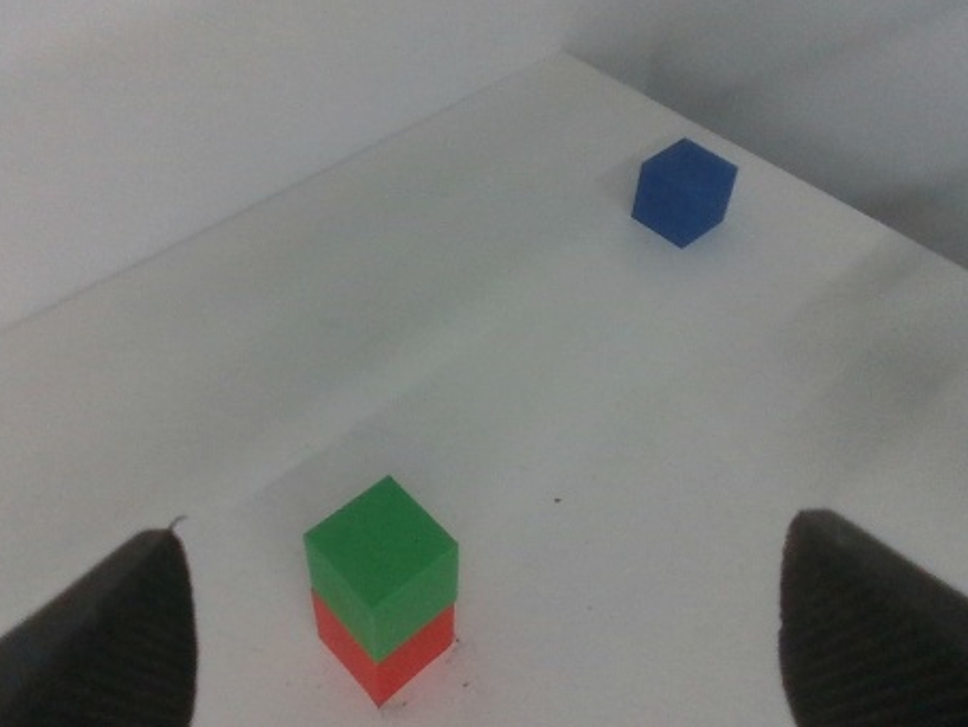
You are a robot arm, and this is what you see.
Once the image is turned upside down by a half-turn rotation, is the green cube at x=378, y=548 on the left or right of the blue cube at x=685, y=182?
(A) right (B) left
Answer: A
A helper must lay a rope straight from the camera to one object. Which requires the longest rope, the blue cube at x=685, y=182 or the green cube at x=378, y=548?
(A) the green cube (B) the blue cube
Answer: B
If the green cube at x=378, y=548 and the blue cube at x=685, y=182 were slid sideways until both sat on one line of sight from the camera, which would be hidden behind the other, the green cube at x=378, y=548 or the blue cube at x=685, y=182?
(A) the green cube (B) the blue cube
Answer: B
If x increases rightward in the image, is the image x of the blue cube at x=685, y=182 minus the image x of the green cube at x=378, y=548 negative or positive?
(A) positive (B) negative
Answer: A
